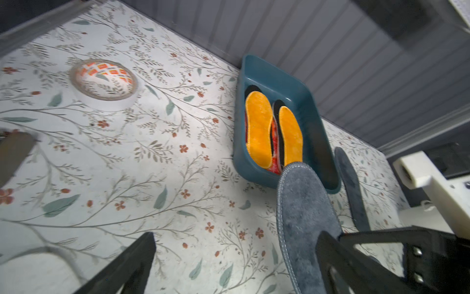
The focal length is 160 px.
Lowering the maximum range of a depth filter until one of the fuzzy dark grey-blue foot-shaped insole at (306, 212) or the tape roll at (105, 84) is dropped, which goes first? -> The tape roll
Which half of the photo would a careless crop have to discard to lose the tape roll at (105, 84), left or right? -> Left
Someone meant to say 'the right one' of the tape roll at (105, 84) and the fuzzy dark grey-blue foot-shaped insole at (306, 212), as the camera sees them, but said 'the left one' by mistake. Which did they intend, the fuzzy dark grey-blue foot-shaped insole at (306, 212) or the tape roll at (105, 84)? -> The fuzzy dark grey-blue foot-shaped insole
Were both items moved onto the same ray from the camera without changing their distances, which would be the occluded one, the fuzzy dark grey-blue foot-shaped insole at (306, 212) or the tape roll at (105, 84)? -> The tape roll
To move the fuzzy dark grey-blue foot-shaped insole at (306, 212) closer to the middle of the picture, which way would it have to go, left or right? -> Left
